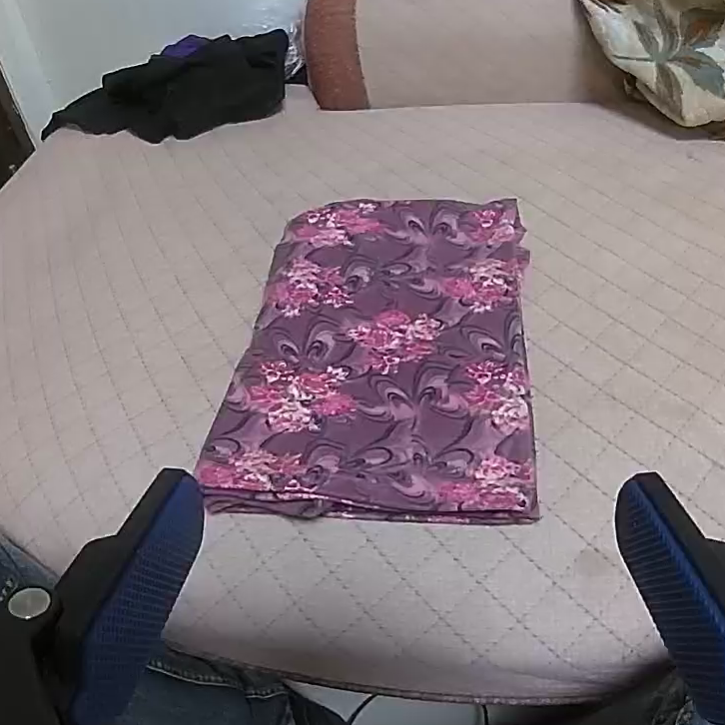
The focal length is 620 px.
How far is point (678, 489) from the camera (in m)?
0.361
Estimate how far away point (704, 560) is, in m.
0.084
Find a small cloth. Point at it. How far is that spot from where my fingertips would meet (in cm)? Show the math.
Where the fingertips would meet: at (417, 476), depth ≈ 12.9 cm
Small cloth: at (378, 396), depth ≈ 41.8 cm
Forward = object depth - fingertip depth = 41.8 - 12.9 = 28.9 cm
Right of the fingertips ≈ -2.4 cm
Down from the fingertips ≈ 2.5 cm
Distance = √(forward² + right² + down²) = √(28.9² + (-2.4)² + 2.5²) = 29.1 cm
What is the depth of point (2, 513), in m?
0.416
